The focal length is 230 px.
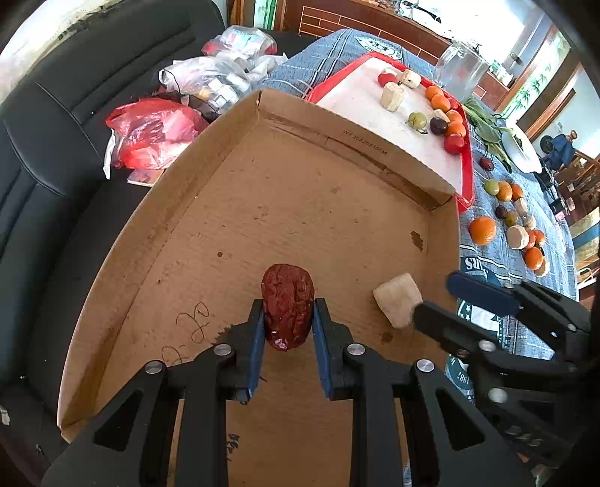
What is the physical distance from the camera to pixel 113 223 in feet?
1.572

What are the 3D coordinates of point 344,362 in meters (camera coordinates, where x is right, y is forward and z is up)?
(0.020, 0.074, -0.042)

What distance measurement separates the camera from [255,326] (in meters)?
0.094

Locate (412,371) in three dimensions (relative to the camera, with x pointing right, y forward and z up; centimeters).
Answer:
(4.4, 6.5, -4.5)

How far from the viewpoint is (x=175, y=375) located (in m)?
0.067

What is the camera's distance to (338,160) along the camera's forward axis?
7.67 inches

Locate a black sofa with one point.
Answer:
(45, 150)

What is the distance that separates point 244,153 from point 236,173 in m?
0.022

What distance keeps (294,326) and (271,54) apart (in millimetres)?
969

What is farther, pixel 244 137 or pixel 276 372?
pixel 244 137

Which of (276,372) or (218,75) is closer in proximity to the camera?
(276,372)

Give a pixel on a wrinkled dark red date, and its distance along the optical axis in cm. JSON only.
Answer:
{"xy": [288, 305], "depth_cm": 10.5}

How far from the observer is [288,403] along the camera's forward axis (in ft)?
0.384

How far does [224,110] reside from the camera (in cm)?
58.8

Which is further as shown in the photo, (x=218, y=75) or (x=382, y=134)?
(x=218, y=75)

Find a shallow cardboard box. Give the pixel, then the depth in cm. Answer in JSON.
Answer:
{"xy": [285, 210], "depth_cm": 16.4}

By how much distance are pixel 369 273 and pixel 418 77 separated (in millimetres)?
384

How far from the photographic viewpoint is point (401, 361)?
140mm

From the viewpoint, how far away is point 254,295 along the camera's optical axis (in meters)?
0.138

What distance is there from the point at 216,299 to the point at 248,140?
0.134m
